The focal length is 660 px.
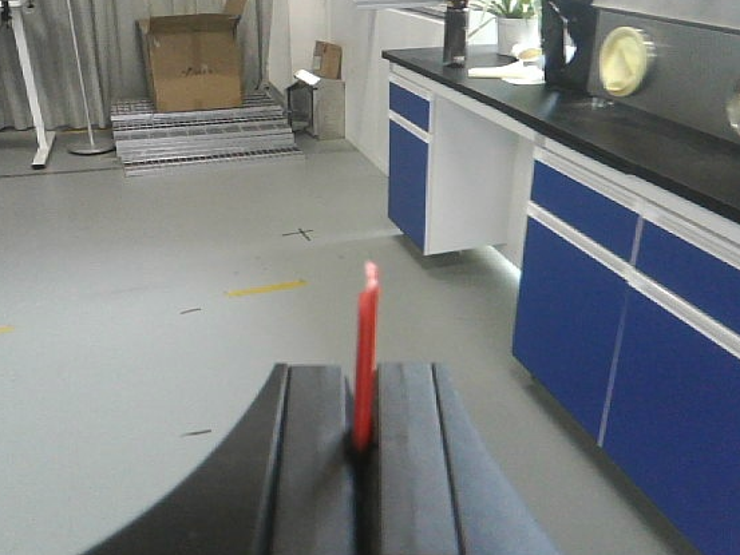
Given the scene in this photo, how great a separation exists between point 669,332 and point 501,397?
62.4 centimetres

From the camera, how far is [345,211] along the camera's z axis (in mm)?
2981

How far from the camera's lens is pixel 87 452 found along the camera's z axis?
1.598 meters

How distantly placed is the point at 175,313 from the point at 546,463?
123.7cm

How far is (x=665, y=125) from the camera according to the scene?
1.415m

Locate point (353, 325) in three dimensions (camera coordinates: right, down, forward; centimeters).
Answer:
(-5.1, 15.3, 211.3)

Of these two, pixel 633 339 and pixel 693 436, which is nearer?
pixel 693 436

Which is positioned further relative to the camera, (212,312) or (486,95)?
(212,312)

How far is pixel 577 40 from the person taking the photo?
1.683 metres

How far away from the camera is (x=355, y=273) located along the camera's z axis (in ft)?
7.968

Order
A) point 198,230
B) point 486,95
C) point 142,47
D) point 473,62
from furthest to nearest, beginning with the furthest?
point 142,47 > point 198,230 > point 473,62 > point 486,95

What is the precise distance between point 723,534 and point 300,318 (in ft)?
4.267

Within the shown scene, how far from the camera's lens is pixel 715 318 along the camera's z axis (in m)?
1.146

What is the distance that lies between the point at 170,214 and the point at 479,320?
59.75 inches

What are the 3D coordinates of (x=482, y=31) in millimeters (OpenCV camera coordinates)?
(417, -913, 2415)

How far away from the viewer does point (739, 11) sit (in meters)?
1.173

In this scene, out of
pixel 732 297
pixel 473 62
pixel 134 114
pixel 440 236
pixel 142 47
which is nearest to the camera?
pixel 732 297

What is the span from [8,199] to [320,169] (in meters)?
1.494

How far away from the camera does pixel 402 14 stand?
9.665 feet

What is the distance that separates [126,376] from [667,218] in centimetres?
143.4

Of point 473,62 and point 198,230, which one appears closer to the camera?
point 473,62

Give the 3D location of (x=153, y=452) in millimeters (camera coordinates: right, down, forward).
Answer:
(-515, 416, 1601)

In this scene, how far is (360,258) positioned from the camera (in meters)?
2.547
